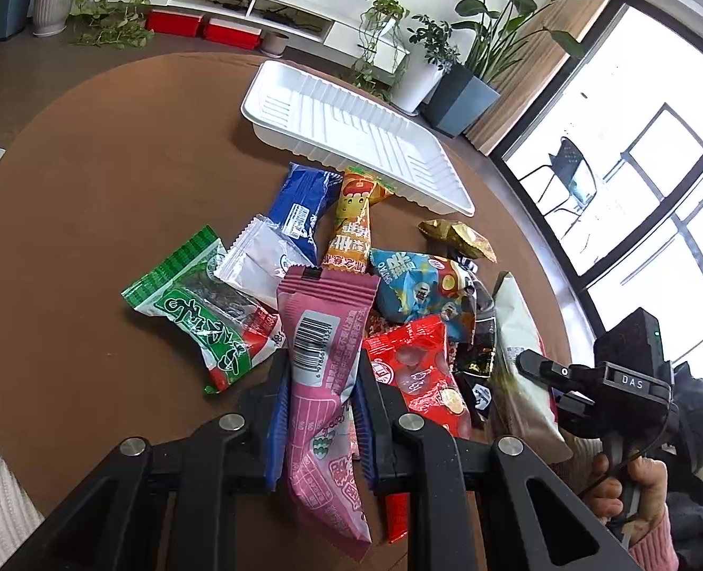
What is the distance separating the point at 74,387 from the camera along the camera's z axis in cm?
10.3

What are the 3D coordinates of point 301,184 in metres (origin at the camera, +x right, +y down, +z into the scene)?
(-0.033, -0.068, 0.213)

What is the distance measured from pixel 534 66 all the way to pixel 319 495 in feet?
8.616

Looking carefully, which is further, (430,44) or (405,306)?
(430,44)

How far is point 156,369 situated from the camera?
0.433ft

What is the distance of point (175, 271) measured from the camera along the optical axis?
0.148m

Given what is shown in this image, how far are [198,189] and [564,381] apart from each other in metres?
0.274

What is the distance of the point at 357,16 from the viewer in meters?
1.481

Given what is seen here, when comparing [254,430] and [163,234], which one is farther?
[163,234]

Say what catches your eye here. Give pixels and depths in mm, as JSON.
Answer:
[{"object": "white ribbed plastic tray", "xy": [350, 133], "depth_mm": 363}, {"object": "round brown desk", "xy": [80, 233], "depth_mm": 140}, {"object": "barcode", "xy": [313, 339], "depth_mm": 100}]

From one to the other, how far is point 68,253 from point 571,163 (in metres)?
2.802

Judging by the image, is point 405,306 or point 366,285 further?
point 405,306

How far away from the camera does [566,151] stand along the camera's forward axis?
1999 millimetres

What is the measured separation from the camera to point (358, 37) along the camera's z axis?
4.720ft

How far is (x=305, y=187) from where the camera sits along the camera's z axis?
0.696 feet

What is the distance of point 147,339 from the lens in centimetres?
13.7

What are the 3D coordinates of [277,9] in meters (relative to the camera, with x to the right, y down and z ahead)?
(-0.377, -1.582, 1.341)

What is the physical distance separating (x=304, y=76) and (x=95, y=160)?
0.923 feet
